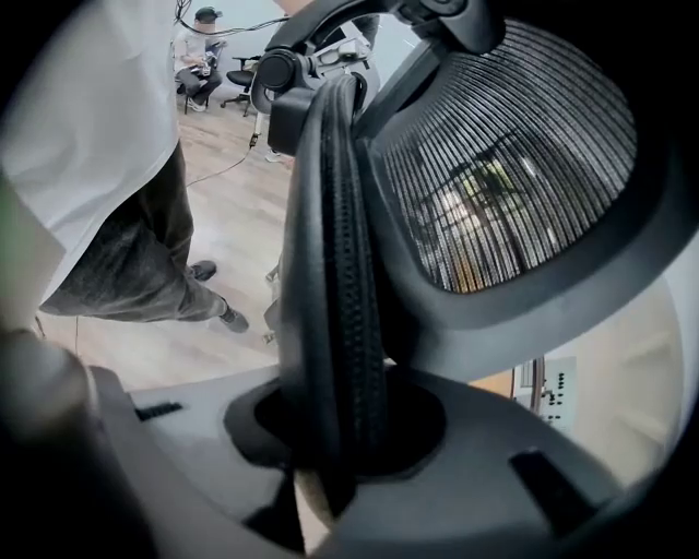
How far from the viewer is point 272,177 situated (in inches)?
49.24

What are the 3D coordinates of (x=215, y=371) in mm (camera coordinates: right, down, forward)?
(-695, 519, 708)

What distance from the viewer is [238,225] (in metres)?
1.01

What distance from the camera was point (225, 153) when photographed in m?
1.08

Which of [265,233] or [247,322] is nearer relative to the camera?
[247,322]

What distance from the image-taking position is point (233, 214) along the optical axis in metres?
1.01

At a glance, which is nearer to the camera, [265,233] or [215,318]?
[215,318]

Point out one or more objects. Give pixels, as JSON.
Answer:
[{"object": "backrest", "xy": [336, 251]}]

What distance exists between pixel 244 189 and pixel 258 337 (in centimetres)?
111.0

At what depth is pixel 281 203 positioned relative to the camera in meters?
1.22

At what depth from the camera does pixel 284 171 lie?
1328 millimetres

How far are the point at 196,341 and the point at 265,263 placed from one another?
63.5 centimetres

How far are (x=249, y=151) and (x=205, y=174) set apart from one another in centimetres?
49.2

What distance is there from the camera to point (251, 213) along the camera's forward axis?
1.08m

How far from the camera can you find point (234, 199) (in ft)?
3.41

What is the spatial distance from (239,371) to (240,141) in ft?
6.47

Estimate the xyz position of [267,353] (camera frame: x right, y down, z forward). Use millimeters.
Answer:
(-439, 445, 880)
